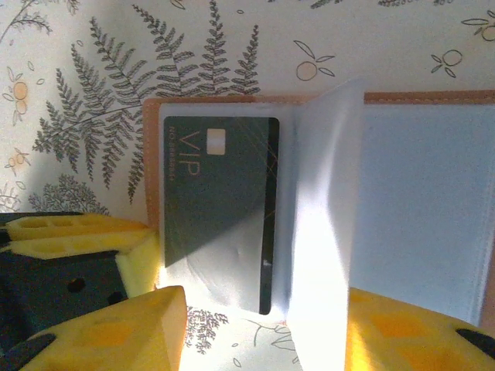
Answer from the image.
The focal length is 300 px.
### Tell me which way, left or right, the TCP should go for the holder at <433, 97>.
Hmm, right.

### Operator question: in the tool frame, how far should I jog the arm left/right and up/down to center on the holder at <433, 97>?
Move the gripper 67 mm to the right and 54 mm up.

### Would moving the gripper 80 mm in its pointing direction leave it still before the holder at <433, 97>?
no

